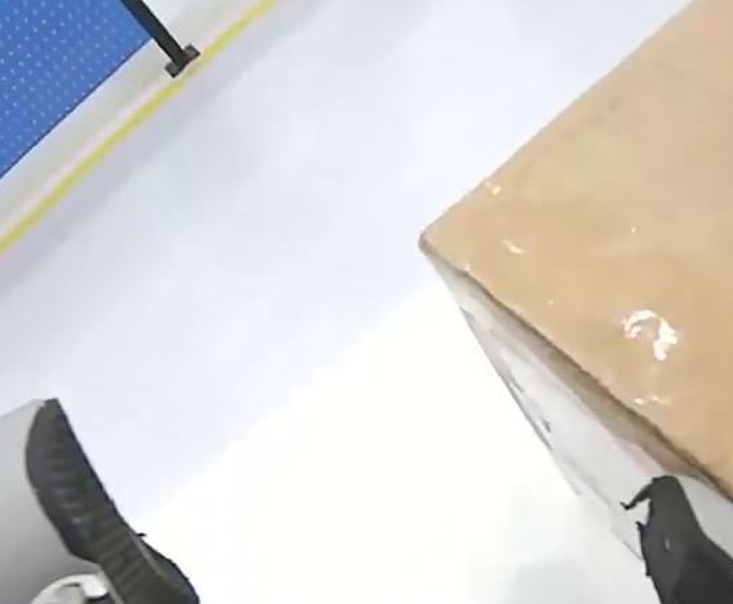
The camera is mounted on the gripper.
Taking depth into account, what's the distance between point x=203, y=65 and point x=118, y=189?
Approximately 0.6 meters

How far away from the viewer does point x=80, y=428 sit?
Approximately 1.7 meters

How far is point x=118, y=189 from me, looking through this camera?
Approximately 2.4 meters

